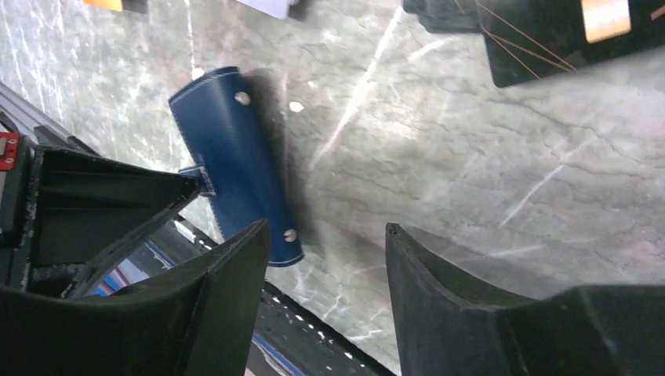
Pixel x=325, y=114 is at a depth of 159 mm.
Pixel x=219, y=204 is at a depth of 204 mm.
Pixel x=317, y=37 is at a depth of 146 mm.
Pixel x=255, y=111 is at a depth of 176 mm.
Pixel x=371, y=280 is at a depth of 181 mm.
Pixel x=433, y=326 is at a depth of 72 mm.
